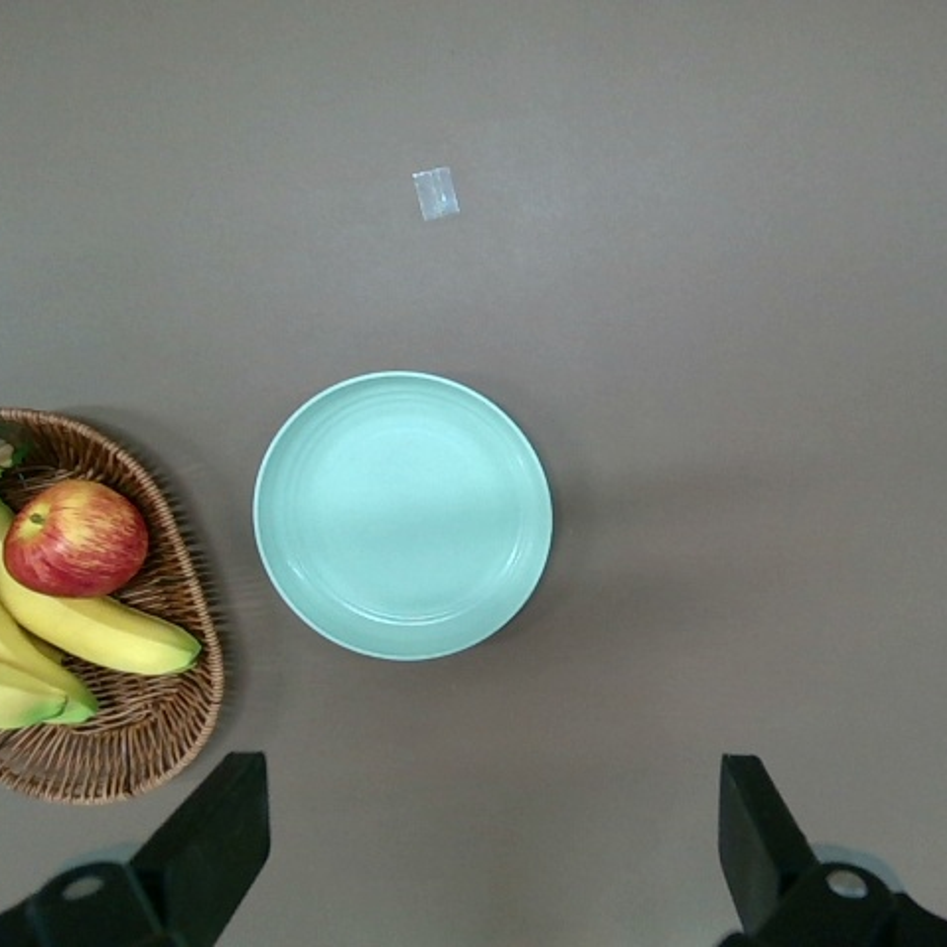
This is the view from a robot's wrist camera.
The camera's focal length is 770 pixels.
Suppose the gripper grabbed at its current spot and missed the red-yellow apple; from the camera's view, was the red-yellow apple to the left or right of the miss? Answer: left
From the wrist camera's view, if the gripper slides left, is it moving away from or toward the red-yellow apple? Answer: toward
